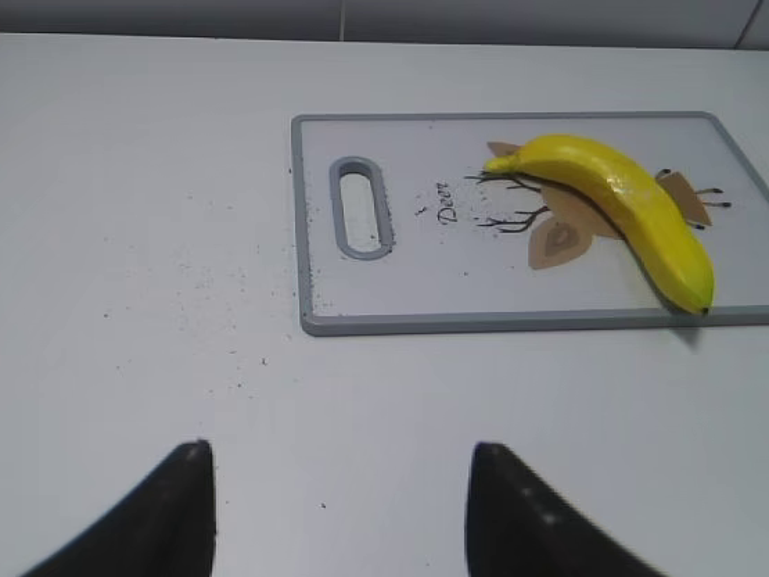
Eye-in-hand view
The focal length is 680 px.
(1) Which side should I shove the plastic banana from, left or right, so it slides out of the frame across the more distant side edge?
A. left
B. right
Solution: B.
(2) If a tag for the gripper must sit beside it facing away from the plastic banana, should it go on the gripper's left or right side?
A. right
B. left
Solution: B.
